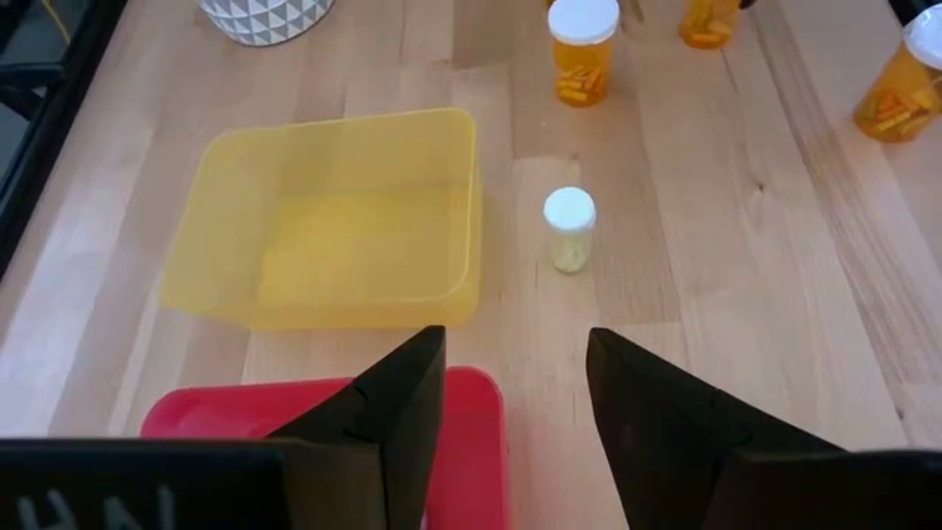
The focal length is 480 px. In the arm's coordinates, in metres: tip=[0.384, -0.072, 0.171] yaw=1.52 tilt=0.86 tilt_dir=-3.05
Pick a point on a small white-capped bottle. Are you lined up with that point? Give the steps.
Small white-capped bottle: pixel (568, 223)
Where the gripper would land if it went straight down: (548, 456)
Error right in the image ≈ 0.022 m
Error up in the image ≈ 0.107 m
Image right, in the arm's axes = (cos(yaw), sin(yaw)) = (cos(1.52), sin(1.52)) = (0.051, 0.999)
Image up, in the arm's axes = (-sin(yaw), cos(yaw)) = (-0.999, 0.051)
Move = error right * image right + error up * image up = 0.022 * (0.051, 0.999) + 0.107 * (-0.999, 0.051) = (-0.106, 0.027) m
Target = tip + move = (0.384, -0.072) + (-0.106, 0.027) = (0.278, -0.045) m
Distance to move = sqrt((-0.106)^2 + 0.027^2) = 0.109 m
Lined up (within 0.02 m)? 0.109 >= 0.02, so no
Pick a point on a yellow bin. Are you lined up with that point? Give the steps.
Yellow bin: pixel (331, 221)
Where the gripper would land if it went straight down: (548, 456)
Error right in the image ≈ -0.147 m
Error up in the image ≈ 0.166 m
Image right, in the arm's axes = (cos(yaw), sin(yaw)) = (cos(1.52), sin(1.52)) = (0.051, 0.999)
Image up, in the arm's axes = (-sin(yaw), cos(yaw)) = (-0.999, 0.051)
Move = error right * image right + error up * image up = -0.147 * (0.051, 0.999) + 0.166 * (-0.999, 0.051) = (-0.173, -0.138) m
Target = tip + move = (0.384, -0.072) + (-0.173, -0.138) = (0.211, -0.210) m
Distance to move = sqrt((-0.173)^2 + (-0.138)^2) = 0.221 m
Lined up (within 0.02 m)? 0.221 >= 0.02, so no
